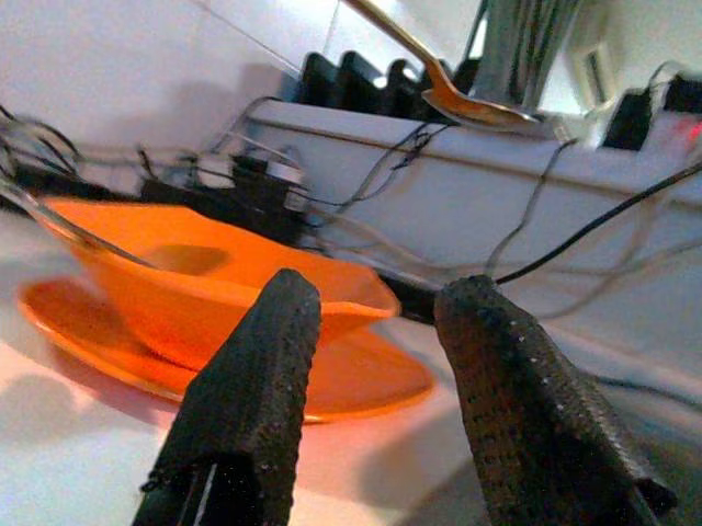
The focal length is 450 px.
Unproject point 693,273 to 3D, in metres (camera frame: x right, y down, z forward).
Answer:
(0.322, 0.014, 0.408)

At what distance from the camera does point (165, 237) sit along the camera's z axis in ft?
0.98

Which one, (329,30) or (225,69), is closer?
(225,69)

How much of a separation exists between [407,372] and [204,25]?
2.197 ft

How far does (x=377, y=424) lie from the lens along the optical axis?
0.750 feet

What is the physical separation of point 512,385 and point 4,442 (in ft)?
0.55

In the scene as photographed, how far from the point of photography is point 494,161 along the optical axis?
519mm

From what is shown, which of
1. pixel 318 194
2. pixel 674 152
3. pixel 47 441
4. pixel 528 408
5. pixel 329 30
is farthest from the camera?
pixel 329 30

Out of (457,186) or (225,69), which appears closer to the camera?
(457,186)

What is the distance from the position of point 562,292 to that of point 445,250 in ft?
0.47

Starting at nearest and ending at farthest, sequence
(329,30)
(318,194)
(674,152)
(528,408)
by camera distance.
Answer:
(528,408)
(674,152)
(318,194)
(329,30)

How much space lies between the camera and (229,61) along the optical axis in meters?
0.75

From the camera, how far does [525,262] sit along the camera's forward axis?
1.610 ft

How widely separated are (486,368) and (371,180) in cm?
57.1

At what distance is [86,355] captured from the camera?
17.4cm

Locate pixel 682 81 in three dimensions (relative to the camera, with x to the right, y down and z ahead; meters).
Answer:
(0.365, -0.195, 0.479)

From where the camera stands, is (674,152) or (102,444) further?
(674,152)

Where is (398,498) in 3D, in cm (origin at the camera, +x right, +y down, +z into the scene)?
(2.0, 9.7, 17.7)

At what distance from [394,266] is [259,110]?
0.41 metres

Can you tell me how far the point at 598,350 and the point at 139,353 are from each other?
0.44 metres

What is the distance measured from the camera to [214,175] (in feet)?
2.01

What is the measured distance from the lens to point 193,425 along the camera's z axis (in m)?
0.06

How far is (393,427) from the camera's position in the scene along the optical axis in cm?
23.1
